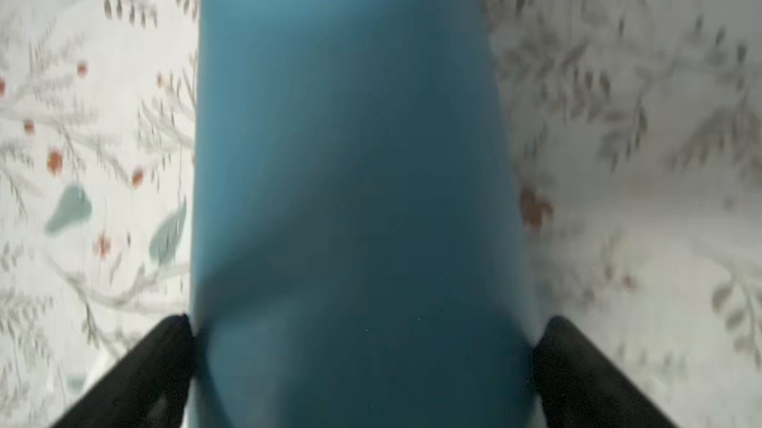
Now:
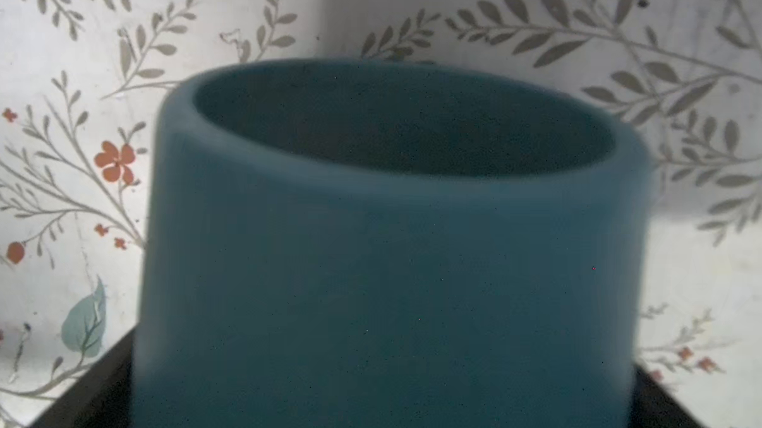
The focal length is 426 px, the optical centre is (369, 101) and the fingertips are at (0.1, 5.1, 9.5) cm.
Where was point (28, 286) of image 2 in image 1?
[138, 206]
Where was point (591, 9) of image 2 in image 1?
[501, 5]
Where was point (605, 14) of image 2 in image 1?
[510, 7]
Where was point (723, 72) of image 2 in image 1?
[590, 41]
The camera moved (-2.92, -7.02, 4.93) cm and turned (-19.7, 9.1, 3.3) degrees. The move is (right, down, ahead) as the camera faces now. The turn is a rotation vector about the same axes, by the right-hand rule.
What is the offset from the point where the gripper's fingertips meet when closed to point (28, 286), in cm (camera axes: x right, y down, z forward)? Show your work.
Same point in image 1: (138, 206)
Lens distortion: small
Without the rotation = (138, 206) rotated by (19.7, -9.1, -3.3) degrees = (53, 76)
Parallax in y = 76 - 286 = -210 px
Pixels from centre = 76 - 101 = -25 px
Depth = (focal length * move down - pixels from centre * move ahead) / parallax = (426 * (-7.02) - (-25) * 4.93) / (-210) = (-2990.52 - (-123.25)) / (-210) = -2867.27 / (-210) = 13.7 cm
Right of the camera ≈ -11.0 cm
Down from the camera ≈ 5.6 cm
From the fingertips = (right, down, depth) - fingertips = (-11.0, 5.6, 13.7) - (0.1, 5.1, 9.5) = (-11.1, 0.5, 4.2) cm
Between the fingers? no
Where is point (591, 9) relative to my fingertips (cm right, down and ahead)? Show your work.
Same point in image 1: (501, 5)
Lens distortion: small
Without the rotation = (501, 5) rotated by (19.7, -9.1, -3.3) degrees = (433, -169)
Parallax in y = -169 - 9 = -178 px
Pixels from centre = -169 - 101 = -270 px
Depth = (focal length * move down - pixels from centre * move ahead) / parallax = (426 * (-7.02) - (-270) * 4.93) / (-178) = (-2990.52 - (-1331.1)) / (-178) = -1659.42 / (-178) = 9.3 cm
Right of the camera = (x - centre x) * depth / focal length = (591 - 369) * 9.3 / 426 = 4.8 cm
Down from the camera = (y - centre y) * depth / focal length = (9 - 101) * 9.3 / 426 = -2.0 cm
From the fingertips = (right, down, depth) - fingertips = (4.8, -2.0, 9.3) - (0.1, 5.1, 9.5) = (4.7, -7.1, -0.2) cm
Between the fingers? no
